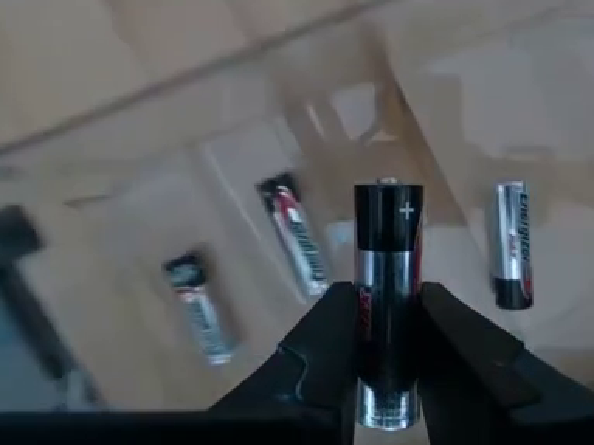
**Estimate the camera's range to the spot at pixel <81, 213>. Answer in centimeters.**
23.8 centimeters.

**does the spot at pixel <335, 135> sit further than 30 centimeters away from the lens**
no

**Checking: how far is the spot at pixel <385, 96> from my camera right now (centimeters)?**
I'd say 19.1 centimeters.

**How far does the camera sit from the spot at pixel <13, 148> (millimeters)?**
239 millimeters or so.

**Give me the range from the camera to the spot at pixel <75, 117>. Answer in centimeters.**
22.8 centimeters, roughly.

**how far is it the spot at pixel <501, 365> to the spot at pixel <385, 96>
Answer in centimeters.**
14.2 centimeters or so.

